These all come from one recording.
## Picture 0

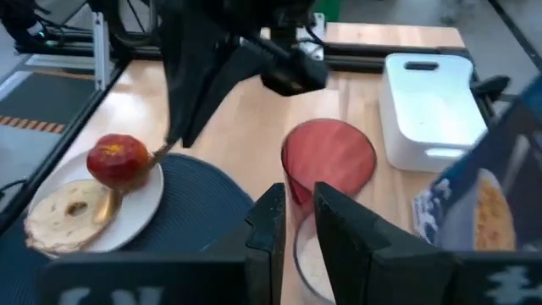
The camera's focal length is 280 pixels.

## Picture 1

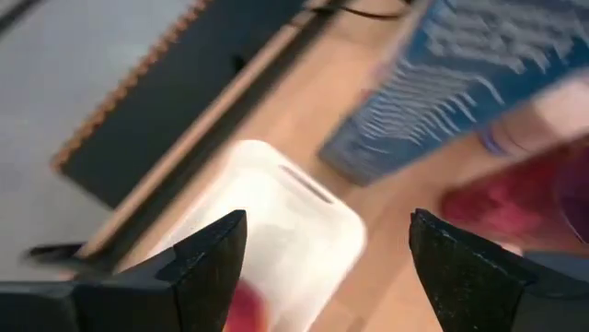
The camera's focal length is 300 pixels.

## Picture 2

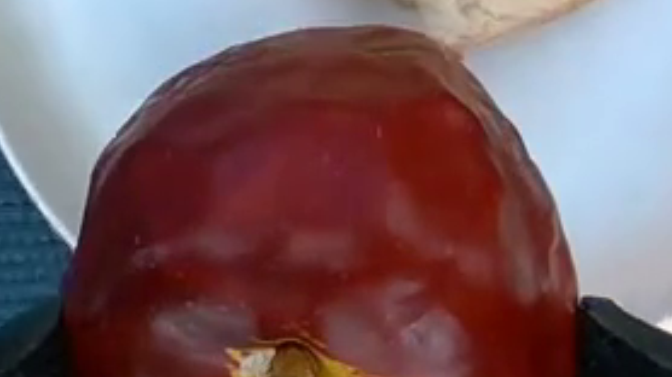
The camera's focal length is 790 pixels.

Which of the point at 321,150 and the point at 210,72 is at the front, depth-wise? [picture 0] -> the point at 210,72
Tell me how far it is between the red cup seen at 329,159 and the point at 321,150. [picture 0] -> roughly 13 mm
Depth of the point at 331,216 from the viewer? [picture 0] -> roughly 84 mm
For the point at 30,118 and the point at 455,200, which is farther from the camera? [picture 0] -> the point at 30,118
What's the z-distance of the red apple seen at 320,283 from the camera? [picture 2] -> roughly 85 mm
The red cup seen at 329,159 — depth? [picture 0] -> roughly 292 mm
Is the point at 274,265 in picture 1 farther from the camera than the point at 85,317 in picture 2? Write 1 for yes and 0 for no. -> 1
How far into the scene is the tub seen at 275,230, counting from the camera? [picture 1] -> roughly 315 mm
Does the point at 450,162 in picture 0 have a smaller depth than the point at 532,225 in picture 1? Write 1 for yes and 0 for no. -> 0
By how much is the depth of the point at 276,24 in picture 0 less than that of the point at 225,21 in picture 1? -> 179 mm
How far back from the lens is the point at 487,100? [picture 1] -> roughly 121 mm
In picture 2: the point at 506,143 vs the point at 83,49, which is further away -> the point at 83,49
